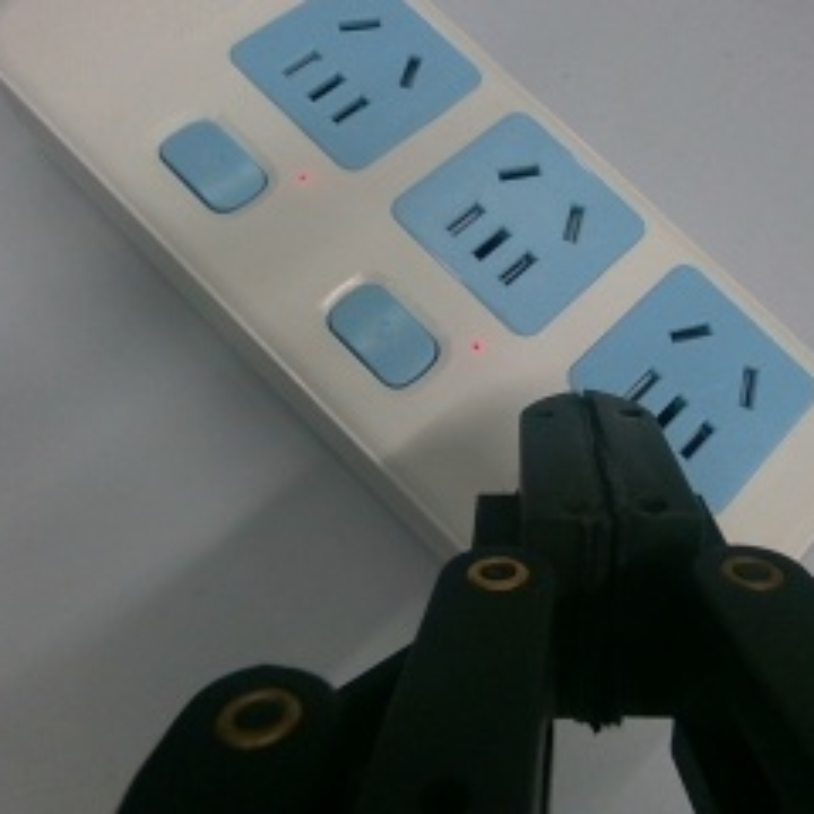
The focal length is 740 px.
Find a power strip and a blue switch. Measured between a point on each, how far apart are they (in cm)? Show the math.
Power strip: pixel (439, 273), depth ≈ 12.6 cm
Blue switch: pixel (374, 327), depth ≈ 12.2 cm
Offset in the image plane ≈ 1.4 cm
Depth offset = 12.6 - 12.2 = 0.4 cm
Straight-line distance = sqrt(offset in the image plane^2 + depth offset^2) = sqrt(1.4^2 + 0.4^2) = 1.5 cm
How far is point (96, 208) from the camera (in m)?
0.148
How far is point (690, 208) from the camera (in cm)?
17.3
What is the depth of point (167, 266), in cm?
13.0
